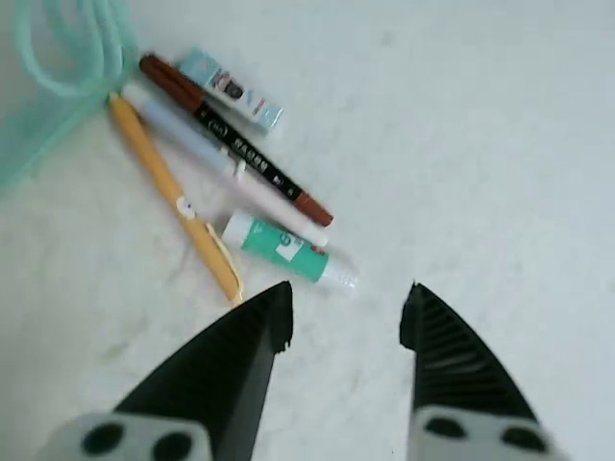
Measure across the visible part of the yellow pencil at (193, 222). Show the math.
Physical span ≈ 13.5 cm
Edges: (111, 94), (241, 296)
Span in the image = √((241 - 111)² + (296 - 94)²) = 240 px
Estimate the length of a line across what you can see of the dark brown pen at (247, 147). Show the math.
Physical span ≈ 14.2 cm
Edges: (144, 55), (330, 222)
Span in the image = √((330 - 144)² + (222 - 55)²) = 250 px
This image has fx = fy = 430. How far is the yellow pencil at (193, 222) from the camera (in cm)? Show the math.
Distance = focal length × physical span / span in the image = 430 × 13.5 / 240 = 24.2 cm
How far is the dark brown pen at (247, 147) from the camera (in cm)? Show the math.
Distance = focal length × physical span / span in the image = 430 × 14.2 / 250 = 24.4 cm
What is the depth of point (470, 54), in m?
0.29
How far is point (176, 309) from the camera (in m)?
0.25
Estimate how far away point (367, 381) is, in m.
0.27
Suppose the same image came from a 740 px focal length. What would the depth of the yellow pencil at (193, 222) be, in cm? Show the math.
Distance = focal length × physical span / span in the image = 740 × 13.5 / 240 = 41.6 cm
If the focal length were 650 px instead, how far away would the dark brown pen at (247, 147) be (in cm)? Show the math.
Distance = focal length × physical span / span in the image = 650 × 14.2 / 250 = 36.9 cm
